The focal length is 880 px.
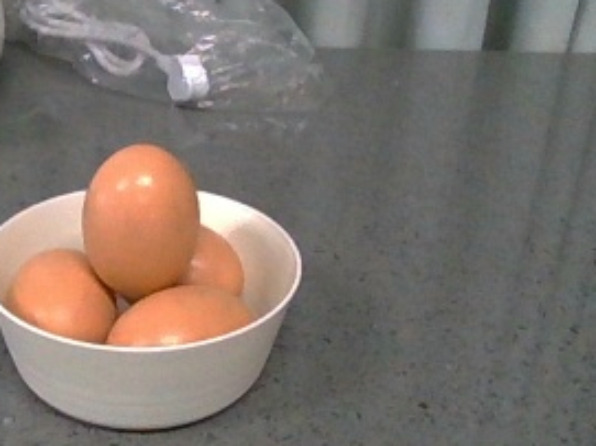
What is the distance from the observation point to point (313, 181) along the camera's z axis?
51.8cm

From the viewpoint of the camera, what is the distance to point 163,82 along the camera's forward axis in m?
0.62

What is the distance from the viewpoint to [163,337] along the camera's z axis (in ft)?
0.96

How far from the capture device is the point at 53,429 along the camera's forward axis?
30.4 cm

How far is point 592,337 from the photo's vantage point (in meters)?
0.40

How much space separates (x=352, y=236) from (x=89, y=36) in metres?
0.31

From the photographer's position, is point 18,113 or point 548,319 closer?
point 548,319

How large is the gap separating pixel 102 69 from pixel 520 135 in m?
0.29

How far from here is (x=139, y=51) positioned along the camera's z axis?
633mm

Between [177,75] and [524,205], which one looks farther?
[177,75]

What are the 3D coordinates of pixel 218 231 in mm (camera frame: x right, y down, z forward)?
(-34, 4, 371)

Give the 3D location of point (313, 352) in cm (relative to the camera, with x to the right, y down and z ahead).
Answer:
(0.5, 5.3, 36.4)

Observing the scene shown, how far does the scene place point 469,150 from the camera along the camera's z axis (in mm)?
577

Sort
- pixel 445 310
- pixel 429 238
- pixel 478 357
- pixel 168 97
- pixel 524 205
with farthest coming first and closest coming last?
1. pixel 168 97
2. pixel 524 205
3. pixel 429 238
4. pixel 445 310
5. pixel 478 357

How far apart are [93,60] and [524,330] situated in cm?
38.8

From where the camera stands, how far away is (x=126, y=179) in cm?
30.3

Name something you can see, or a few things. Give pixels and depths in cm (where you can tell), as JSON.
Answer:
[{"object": "cable", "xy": [190, 77]}, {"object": "white bowl", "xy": [139, 372], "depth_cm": 28.3}]

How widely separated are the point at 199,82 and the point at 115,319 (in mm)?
305
